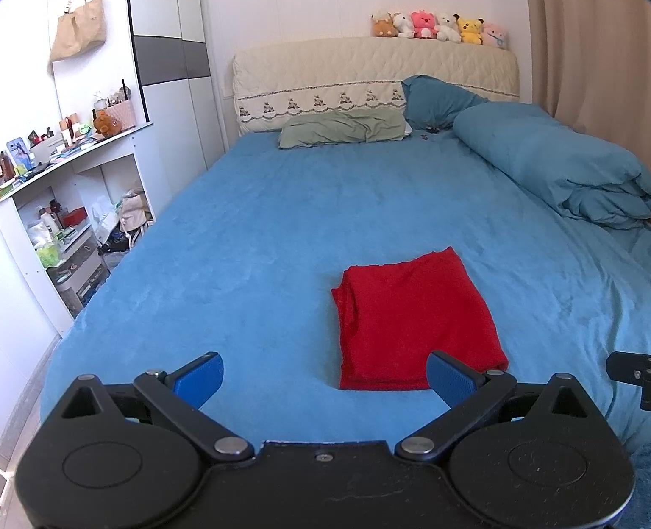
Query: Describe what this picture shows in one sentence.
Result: A black two-fingered gripper is held over a bed with a folded cloth on it, with pillows and a bundled duvet near the headboard, a row of plush toys behind it and a cluttered white desk to the left.
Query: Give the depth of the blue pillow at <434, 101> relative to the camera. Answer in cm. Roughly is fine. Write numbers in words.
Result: One hundred forty-nine centimetres
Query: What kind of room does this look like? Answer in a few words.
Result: A bedroom
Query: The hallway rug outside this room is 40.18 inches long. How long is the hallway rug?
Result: The hallway rug is 40.18 inches long.
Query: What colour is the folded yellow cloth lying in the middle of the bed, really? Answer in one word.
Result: Red
